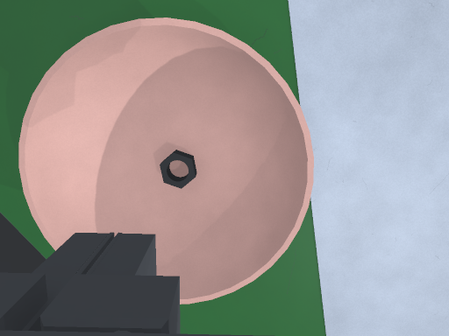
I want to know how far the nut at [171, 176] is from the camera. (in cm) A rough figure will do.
21 cm
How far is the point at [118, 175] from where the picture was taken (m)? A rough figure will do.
0.21 m
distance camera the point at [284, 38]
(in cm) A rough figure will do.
20 cm
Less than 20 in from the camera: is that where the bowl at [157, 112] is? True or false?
true
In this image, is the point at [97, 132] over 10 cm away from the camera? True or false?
true
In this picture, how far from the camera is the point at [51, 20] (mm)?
197 mm
